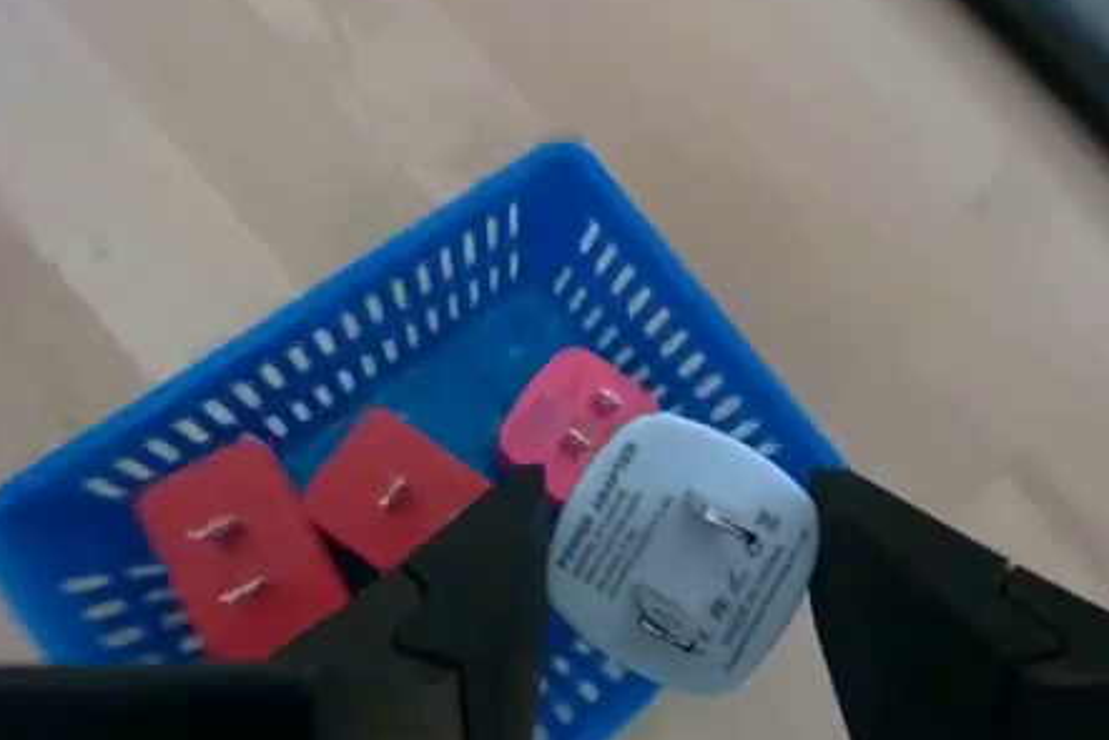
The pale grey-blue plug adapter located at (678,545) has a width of 3.0 centimetres.
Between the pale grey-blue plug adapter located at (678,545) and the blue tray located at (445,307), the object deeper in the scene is the blue tray.
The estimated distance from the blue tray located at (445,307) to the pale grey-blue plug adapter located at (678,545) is 13.4 centimetres.
